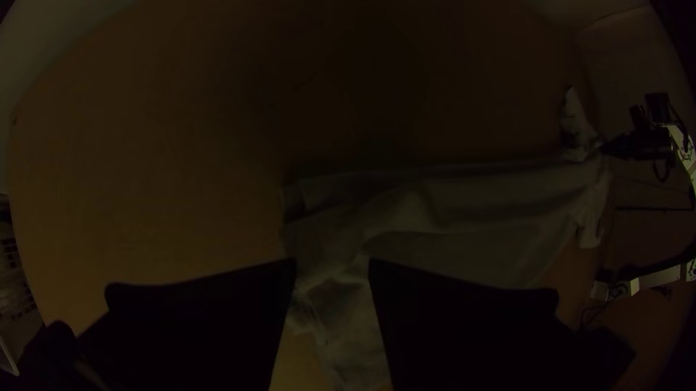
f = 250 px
> How far does point [185, 77] lie from the point of view of this shot?
a. 319 mm
b. 75 mm
c. 155 mm
c. 155 mm
> What's nearer the camera in this picture, point [442, 106] or point [283, 224]?
a. point [442, 106]
b. point [283, 224]
b. point [283, 224]
> From the camera's viewpoint, is point [342, 17] closer in than point [202, 70]?
a. No
b. Yes
a. No
> How distant is point [202, 70] from point [342, 17]?
a. 131 mm
b. 218 mm
c. 79 mm
a. 131 mm
